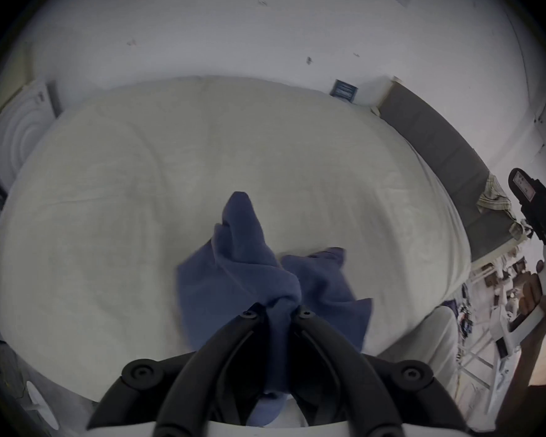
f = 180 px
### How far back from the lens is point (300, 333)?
Approximately 2.9 inches.

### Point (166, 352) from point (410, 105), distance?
Approximately 55.4 inches.

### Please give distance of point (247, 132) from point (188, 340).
Approximately 18.5 inches.

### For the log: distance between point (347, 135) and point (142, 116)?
Approximately 28.1 inches.

